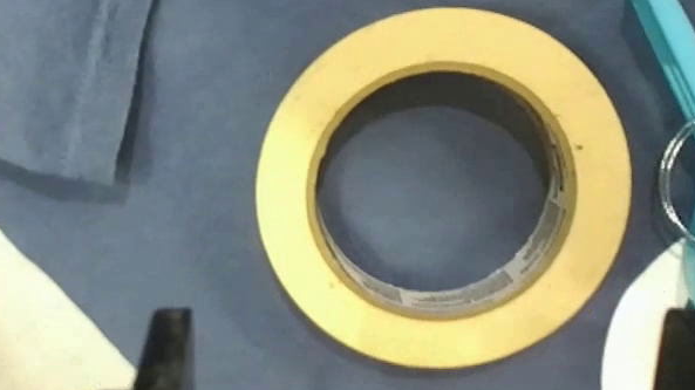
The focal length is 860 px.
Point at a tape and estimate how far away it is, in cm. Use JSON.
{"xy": [467, 326], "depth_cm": 29.4}
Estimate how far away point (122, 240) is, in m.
0.308
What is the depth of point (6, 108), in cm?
27.5
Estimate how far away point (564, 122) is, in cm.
27.3
